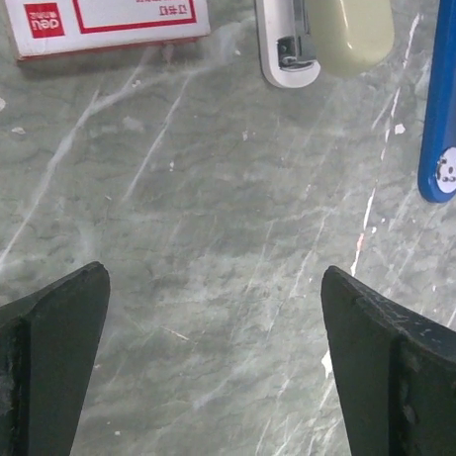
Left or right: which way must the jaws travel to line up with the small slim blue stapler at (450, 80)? Right.
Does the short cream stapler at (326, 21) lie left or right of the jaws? Right.
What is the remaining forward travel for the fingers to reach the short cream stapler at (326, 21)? 7.0 cm.
